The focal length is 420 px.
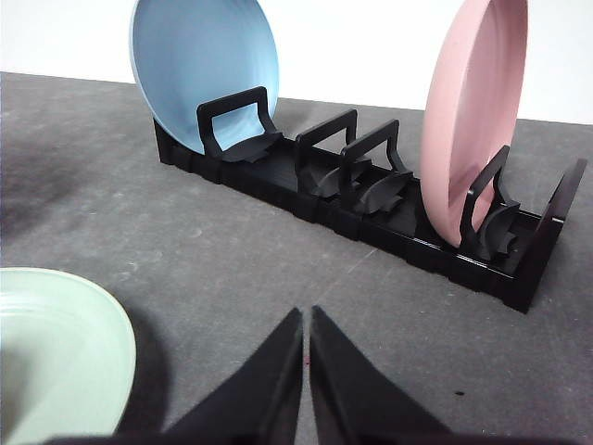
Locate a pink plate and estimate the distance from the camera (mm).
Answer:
(473,121), 363 mm

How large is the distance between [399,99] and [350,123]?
295mm

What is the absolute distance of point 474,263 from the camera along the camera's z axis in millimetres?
314

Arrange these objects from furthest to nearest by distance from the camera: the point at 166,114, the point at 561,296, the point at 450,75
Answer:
the point at 166,114
the point at 561,296
the point at 450,75

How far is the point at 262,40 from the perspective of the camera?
0.512m

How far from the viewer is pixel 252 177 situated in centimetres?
41.9

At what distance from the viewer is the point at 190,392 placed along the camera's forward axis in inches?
9.39

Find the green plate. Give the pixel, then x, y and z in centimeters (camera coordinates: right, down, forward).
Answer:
(88,320), at (-13.5, 6.2, 26.3)

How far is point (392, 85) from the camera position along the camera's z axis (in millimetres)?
682

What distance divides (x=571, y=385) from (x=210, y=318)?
0.750 feet

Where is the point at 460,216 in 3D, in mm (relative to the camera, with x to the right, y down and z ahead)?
(120, -4, 324)

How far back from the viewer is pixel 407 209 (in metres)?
0.410

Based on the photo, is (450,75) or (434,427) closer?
(434,427)

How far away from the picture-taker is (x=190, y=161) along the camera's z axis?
1.515 ft

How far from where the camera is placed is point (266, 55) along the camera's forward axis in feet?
1.706

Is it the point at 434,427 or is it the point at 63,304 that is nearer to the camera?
the point at 434,427

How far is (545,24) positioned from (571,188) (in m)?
0.415

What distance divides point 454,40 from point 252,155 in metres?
0.275

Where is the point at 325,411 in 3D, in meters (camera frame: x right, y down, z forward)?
(0.004, 0.040, 0.089)
